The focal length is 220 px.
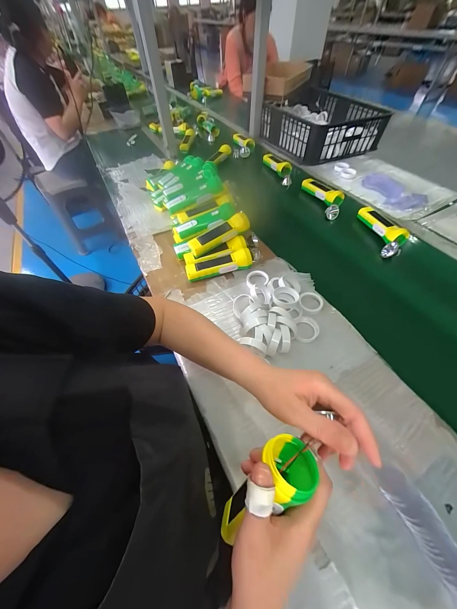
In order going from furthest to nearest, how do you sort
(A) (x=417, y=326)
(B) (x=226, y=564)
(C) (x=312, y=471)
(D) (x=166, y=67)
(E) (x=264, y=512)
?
(D) (x=166, y=67), (A) (x=417, y=326), (B) (x=226, y=564), (C) (x=312, y=471), (E) (x=264, y=512)

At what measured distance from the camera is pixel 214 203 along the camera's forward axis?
59.1 cm

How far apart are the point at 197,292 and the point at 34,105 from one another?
1.44 m

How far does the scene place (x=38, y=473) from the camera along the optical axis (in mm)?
144

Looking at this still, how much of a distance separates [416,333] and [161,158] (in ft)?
3.65

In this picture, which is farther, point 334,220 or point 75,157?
point 75,157

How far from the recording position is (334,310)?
47.6 centimetres

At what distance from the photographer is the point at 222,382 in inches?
15.55

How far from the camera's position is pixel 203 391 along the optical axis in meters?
0.39

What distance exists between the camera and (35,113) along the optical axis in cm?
111.7

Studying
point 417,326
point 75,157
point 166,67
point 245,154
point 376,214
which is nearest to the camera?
point 417,326

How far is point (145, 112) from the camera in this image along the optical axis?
136.6cm

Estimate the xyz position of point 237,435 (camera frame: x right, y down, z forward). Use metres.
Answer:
(0.014, 0.207, 0.344)

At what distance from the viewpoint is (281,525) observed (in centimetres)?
19.1

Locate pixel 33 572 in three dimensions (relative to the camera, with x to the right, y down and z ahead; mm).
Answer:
(-112, 153, 124)

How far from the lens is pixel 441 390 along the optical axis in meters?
0.41

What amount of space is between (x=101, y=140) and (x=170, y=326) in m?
1.41

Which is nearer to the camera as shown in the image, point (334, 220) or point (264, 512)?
point (264, 512)

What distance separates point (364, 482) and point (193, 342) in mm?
315

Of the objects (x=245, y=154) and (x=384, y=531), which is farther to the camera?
(x=245, y=154)

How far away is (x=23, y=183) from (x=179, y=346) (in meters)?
2.69

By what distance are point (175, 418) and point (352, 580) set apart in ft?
0.95

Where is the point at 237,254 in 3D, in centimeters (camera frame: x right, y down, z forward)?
(2.3, -12.5, 54.1)
